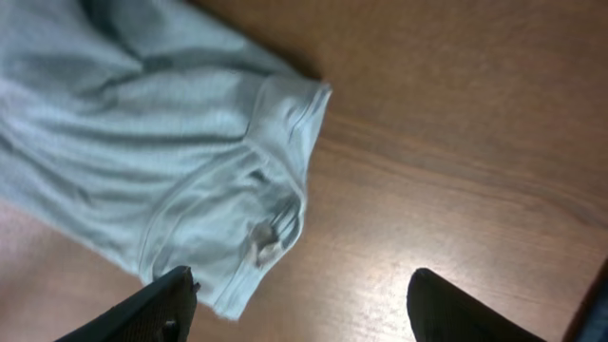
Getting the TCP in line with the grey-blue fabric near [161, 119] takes 0.10m left and 0.01m up.
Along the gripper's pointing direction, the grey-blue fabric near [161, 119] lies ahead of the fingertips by 0.14m.
